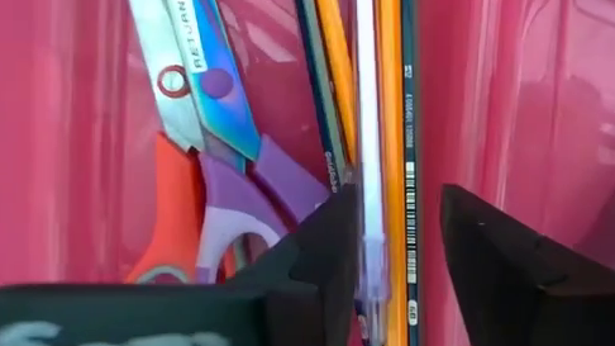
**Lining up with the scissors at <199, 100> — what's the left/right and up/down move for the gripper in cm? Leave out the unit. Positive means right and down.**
(-6.2, -1.7)

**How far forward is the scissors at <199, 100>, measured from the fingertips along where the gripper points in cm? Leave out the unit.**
3.1

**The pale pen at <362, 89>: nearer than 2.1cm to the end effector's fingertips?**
No

